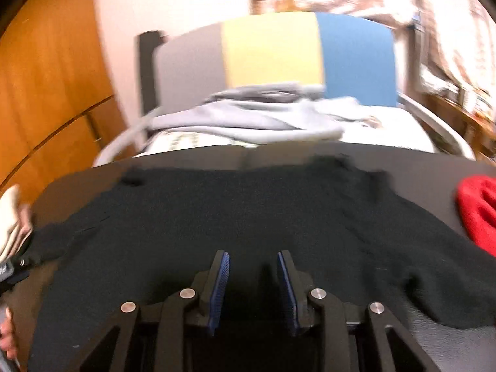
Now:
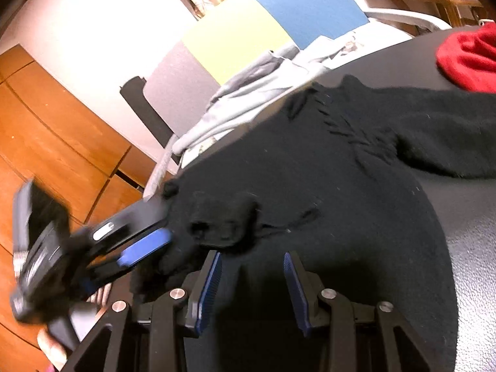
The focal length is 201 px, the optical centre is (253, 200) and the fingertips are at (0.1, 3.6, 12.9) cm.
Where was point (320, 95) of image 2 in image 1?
[346, 172]
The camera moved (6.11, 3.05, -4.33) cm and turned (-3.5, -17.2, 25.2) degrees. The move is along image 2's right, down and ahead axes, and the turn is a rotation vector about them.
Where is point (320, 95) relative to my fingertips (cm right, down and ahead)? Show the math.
Match in image 1: (346, 172)
Lens distortion: significant, but it mostly cancels in the depth
With the camera's turn undone = (346, 172) rotated by (3.5, 17.2, -25.2) degrees = (404, 92)
Parallax in x = 404 - 320 = 84 px
Pixels from centre = 404 - 253 = 151 px
Depth = (focal length * move right - pixels from centre * move ahead) / parallax = (201 * 6.11 - 151 * (-4.33)) / 84 = (1228.11 - (-653.83)) / 84 = 1881.94 / 84 = 22.4 cm
Right of the camera ~ 8.7 cm
Down from the camera ~ -13.6 cm
From the fingertips = (right, down, depth) - fingertips = (8.7, -13.6, 22.4) - (0.1, 3.6, 12.9) = (8.6, -17.2, 9.5) cm
Would closing now pinch that exact spot? no
